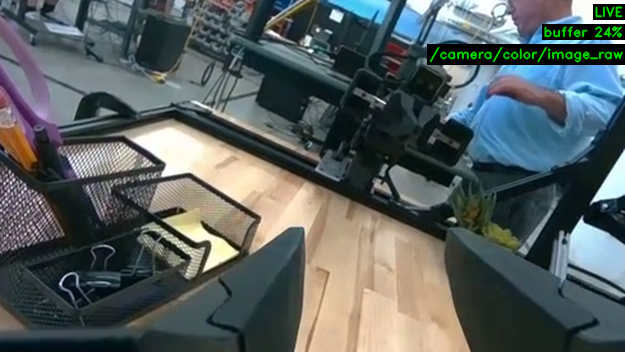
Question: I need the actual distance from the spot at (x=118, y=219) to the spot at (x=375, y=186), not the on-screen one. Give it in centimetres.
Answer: Close to 44.2 centimeters.

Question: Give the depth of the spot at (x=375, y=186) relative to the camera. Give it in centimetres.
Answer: 69.0 centimeters, roughly.

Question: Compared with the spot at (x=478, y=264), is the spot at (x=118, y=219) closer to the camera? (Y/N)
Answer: N.

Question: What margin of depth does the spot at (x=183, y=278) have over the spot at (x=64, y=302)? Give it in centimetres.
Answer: That's about 5.7 centimeters.

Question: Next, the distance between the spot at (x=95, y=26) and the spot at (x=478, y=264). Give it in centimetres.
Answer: Around 420.1 centimeters.

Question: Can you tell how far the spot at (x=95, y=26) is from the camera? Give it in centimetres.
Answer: Somewhere near 361.4 centimeters.

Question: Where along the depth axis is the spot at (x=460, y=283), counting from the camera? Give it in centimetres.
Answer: The spot at (x=460, y=283) sits about 9.2 centimeters away.

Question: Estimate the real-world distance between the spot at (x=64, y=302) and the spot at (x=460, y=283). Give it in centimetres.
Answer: I get 25.4 centimeters.

